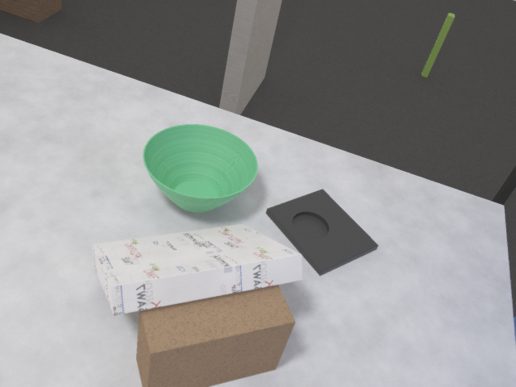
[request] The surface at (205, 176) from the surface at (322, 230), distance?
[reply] roughly 6.2 in
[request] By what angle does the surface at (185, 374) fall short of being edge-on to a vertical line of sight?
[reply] roughly 0°
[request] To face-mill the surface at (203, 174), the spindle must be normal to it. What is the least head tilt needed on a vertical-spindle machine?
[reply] roughly 52°
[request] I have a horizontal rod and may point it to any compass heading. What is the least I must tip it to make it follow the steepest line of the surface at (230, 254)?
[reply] roughly 36°
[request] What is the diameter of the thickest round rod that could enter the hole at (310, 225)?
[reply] roughly 1.8 in
